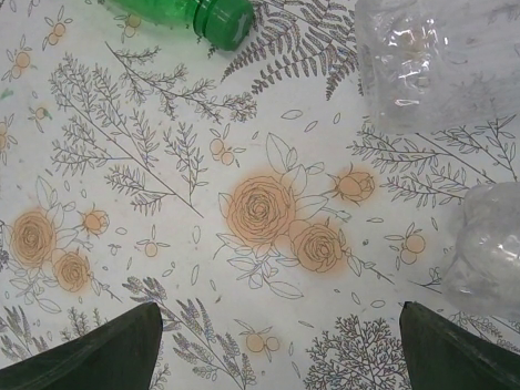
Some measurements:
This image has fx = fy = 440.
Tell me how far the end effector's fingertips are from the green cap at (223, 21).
16.9 cm
